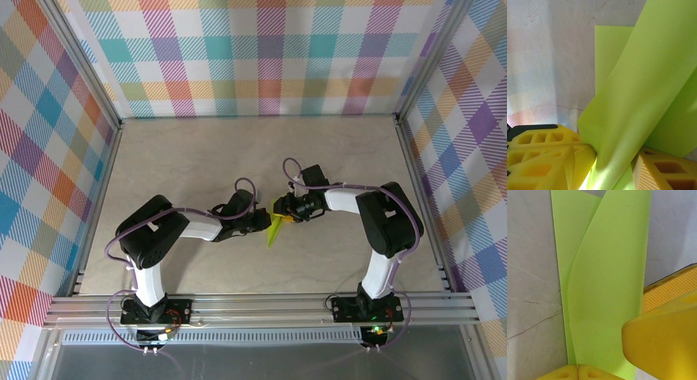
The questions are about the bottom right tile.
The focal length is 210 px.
> What offset, measured in the gripper's frame, separates the fingertips from the lime sheet at (606, 276)?
2 cm to the right / 3 cm up / 3 cm forward
